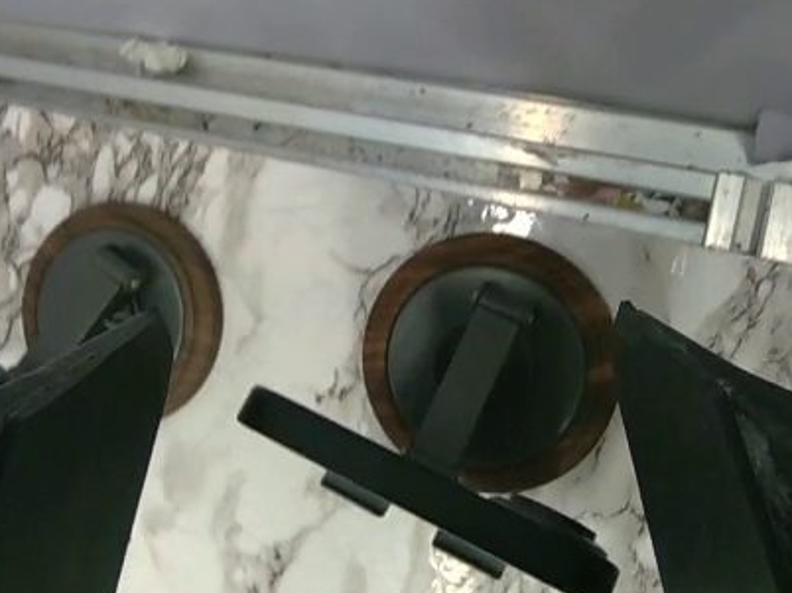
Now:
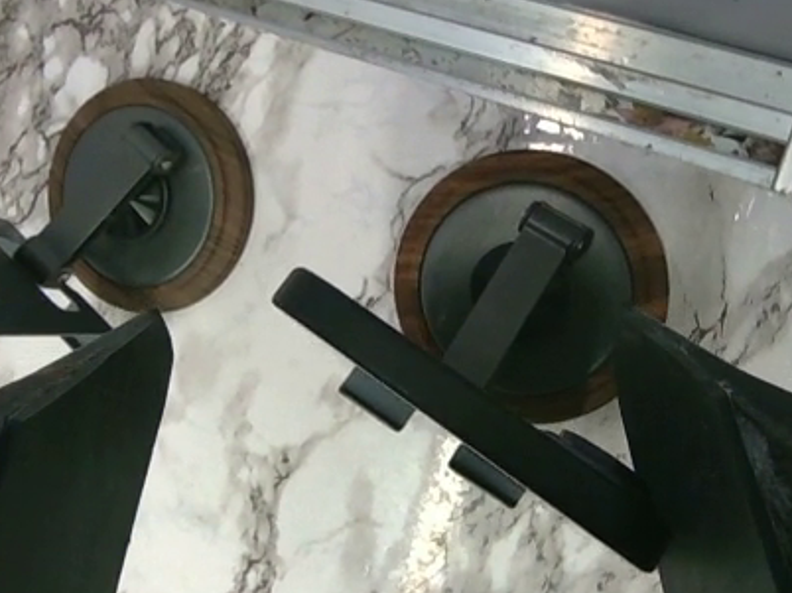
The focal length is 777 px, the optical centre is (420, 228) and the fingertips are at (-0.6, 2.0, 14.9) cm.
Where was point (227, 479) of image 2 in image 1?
[223, 583]
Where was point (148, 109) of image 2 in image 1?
[113, 231]
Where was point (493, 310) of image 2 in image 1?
[457, 388]
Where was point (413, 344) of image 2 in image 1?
[373, 441]
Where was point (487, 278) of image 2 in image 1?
[448, 359]
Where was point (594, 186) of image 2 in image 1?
[538, 261]
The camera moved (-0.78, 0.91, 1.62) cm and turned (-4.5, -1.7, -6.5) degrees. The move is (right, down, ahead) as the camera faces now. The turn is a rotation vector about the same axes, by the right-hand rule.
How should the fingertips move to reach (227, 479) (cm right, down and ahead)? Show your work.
In image 1: (223, 583)
Lens distortion: small
Corrected for the turn = (223, 583) rotated by (4.5, 1.7, 6.5) degrees = (219, 487)
Disparity in x = 219 - 227 = -8 px, too small to triangulate
Depth by eye ≈ 30.8 cm
Right of the camera = (x - centre x) · depth / focal length = (227 - 420) · 30.8 / 777 = -7.7 cm
Down from the camera = (y - centre y) · depth / focal length = (479 - 228) · 30.8 / 777 = 9.9 cm
From the fingertips = (right, down, depth) - fingertips = (-7.7, 9.9, 30.8) - (-0.6, 2.0, 14.9) = (-7.1, 7.9, 15.9) cm
Between the fingers? no
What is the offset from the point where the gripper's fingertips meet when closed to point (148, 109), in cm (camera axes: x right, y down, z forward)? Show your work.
In image 1: (113, 231)
Lens distortion: small
Corrected for the turn = (113, 231) rotated by (4.5, 1.7, 6.5) degrees = (143, 137)
Disparity in y = 137 - 109 = 28 px
Pixels from centre = 137 - 228 = -91 px
Depth = (focal length · move down - pixels from centre · move ahead) / disparity = (777 · 0.91 - (-91) · 1.62) / 28 = (707.07 - (-147.42)) / 28 = 854.49 / 28 = 30.5 cm
Right of the camera = (x - centre x) · depth / focal length = (148 - 420) · 30.5 / 777 = -10.7 cm
Down from the camera = (y - centre y) · depth / focal length = (109 - 228) · 30.5 / 777 = -4.7 cm
From the fingertips = (right, down, depth) - fingertips = (-10.7, -4.7, 30.5) - (-0.6, 2.0, 14.9) = (-10.1, -6.7, 15.6) cm
Between the fingers? no
